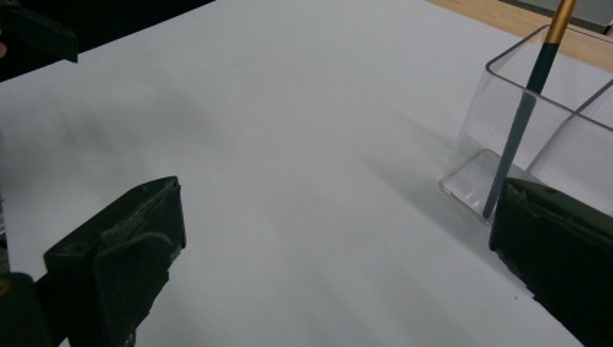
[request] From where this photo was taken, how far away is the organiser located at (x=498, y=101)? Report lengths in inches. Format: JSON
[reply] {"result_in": 6}
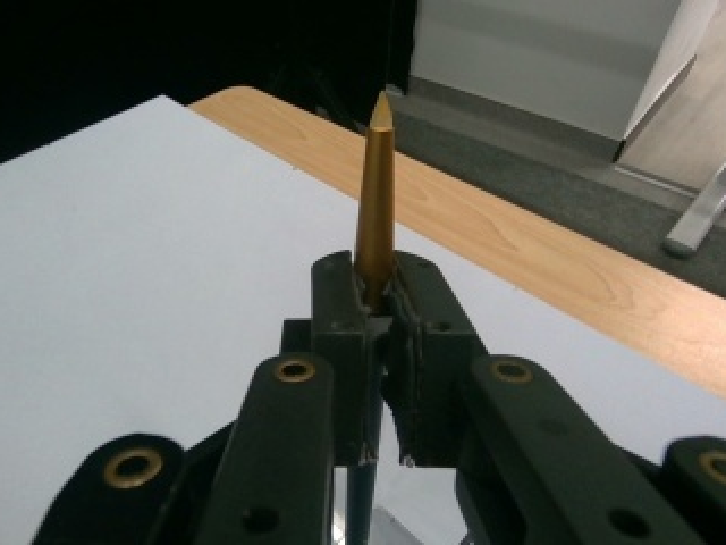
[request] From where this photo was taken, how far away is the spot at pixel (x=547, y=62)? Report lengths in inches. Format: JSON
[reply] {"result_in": 61}
